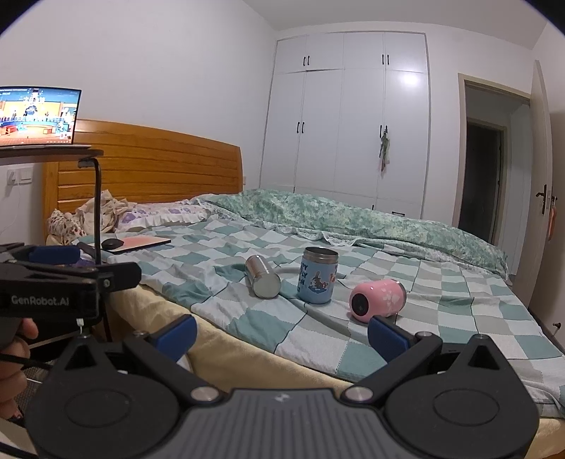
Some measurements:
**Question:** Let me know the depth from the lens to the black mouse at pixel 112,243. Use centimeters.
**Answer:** About 74.7 centimeters from the camera.

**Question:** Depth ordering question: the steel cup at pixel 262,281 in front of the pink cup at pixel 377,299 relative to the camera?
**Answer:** No

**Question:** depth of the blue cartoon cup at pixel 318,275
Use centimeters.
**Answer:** Depth: 55.9 centimeters.

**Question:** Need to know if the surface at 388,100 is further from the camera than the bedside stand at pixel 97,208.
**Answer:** Yes

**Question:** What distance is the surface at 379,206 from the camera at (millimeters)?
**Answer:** Close to 2292 millimeters.

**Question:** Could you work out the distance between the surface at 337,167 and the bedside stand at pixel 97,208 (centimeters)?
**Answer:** Straight line: 229.5 centimeters.

